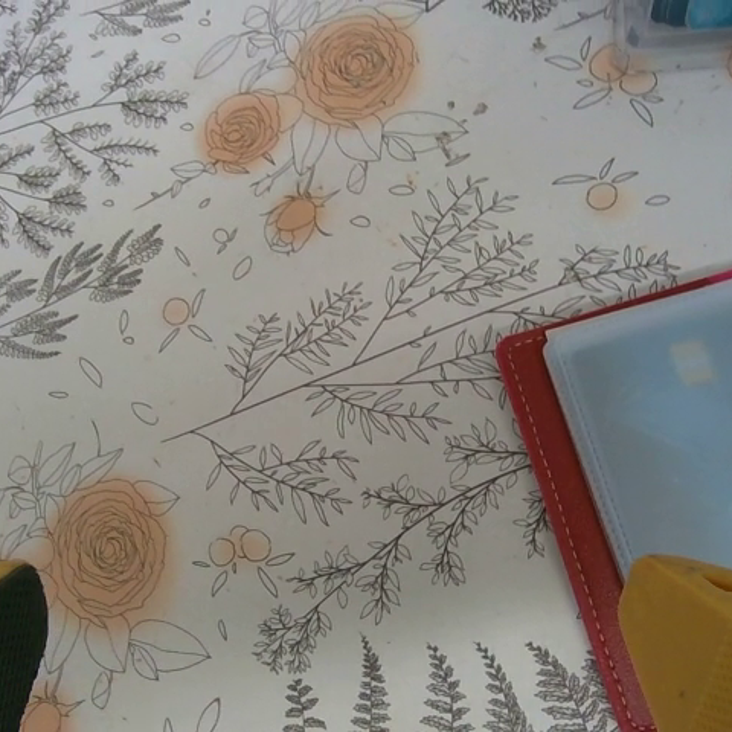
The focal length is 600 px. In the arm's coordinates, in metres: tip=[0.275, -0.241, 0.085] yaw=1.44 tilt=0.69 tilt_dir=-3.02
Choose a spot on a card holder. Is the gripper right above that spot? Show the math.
Card holder: at (546, 458)
Going straight down, the gripper lands at: (388, 551)
Gap right in the picture ≈ 0.044 m
Gap up in the picture ≈ 0.025 m
Picture right, in the arm's axes = (cos(yaw), sin(yaw)) = (cos(1.44), sin(1.44)) = (0.130, 0.991)
Picture up, in the arm's axes = (-sin(yaw), cos(yaw)) = (-0.991, 0.130)
Move = gap right · picture right + gap up · picture up = 0.044 · (0.130, 0.991) + 0.025 · (-0.991, 0.130) = (-0.019, 0.047) m
New position = tip + move = (0.275, -0.241) + (-0.019, 0.047) = (0.256, -0.194) m
Distance to move = √((-0.019)² + 0.047²) = 0.051 m
Lined up (within 0.02 m)? 0.051 ≥ 0.02, so no
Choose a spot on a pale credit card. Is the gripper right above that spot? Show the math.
Pale credit card: at (714, 397)
Going straight down, the gripper lands at: (388, 551)
Gap right in the picture ≈ 0.084 m
Gap up in the picture ≈ 0.038 m
Picture right, in the arm's axes = (cos(yaw), sin(yaw)) = (cos(1.44), sin(1.44)) = (0.130, 0.991)
Picture up, in the arm's axes = (-sin(yaw), cos(yaw)) = (-0.991, 0.130)
Move = gap right · picture right + gap up · picture up = 0.084 · (0.130, 0.991) + 0.038 · (-0.991, 0.130) = (-0.027, 0.088) m
New position = tip + move = (0.275, -0.241) + (-0.027, 0.088) = (0.248, -0.153) m
Distance to move = √((-0.027)² + 0.088²) = 0.092 m
Lined up (within 0.02 m)? 0.092 ≥ 0.02, so no
